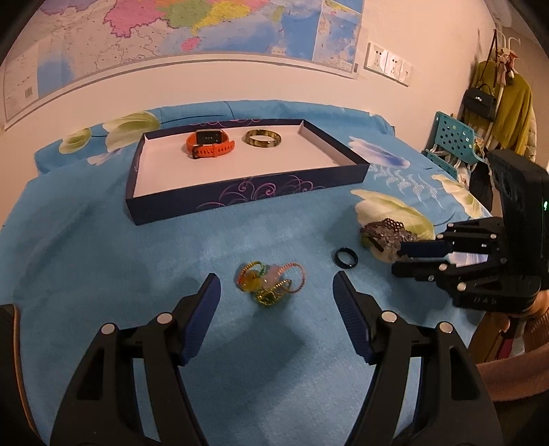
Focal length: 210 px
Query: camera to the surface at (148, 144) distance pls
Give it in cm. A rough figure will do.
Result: It's roughly 28 cm from the lens.
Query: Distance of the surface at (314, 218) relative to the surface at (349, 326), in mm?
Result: Looks like 141 mm.
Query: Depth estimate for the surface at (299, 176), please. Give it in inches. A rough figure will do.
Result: It's 9 in away.
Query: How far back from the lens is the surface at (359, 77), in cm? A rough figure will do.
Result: Maybe 46 cm.
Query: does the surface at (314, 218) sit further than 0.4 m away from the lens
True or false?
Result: false
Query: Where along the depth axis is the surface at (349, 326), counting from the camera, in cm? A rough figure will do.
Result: That's 9 cm.
